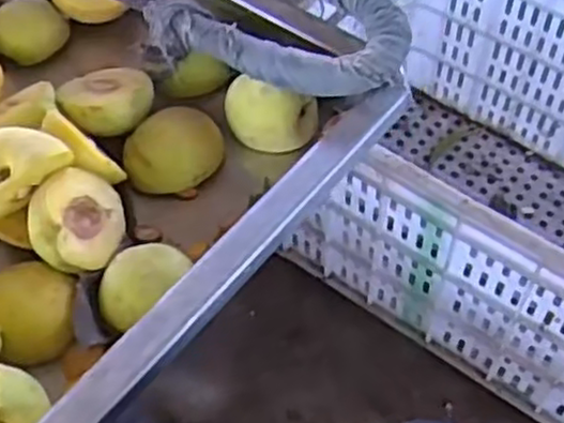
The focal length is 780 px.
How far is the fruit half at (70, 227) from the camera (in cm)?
44.1
